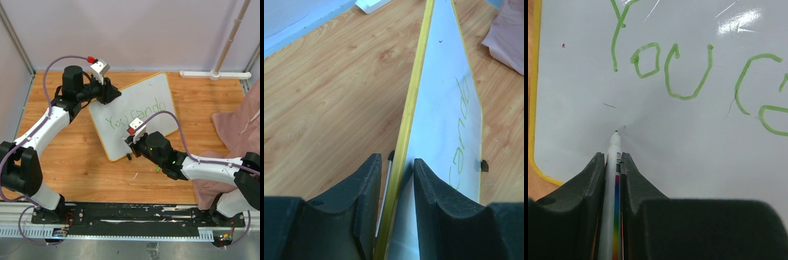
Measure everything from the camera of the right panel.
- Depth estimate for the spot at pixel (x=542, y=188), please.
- Approximately 0.248m.
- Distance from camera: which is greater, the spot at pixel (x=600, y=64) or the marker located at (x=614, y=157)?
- The spot at pixel (x=600, y=64).
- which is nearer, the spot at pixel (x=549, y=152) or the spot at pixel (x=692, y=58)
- The spot at pixel (x=692, y=58).
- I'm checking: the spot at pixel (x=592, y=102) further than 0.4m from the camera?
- No.
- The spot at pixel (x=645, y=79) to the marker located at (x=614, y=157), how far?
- Approximately 0.067m.
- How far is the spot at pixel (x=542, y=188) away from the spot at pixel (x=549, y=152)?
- Approximately 0.072m.
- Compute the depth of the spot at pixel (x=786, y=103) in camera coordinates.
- Approximately 0.178m.
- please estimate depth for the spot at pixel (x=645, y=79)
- Approximately 0.172m.
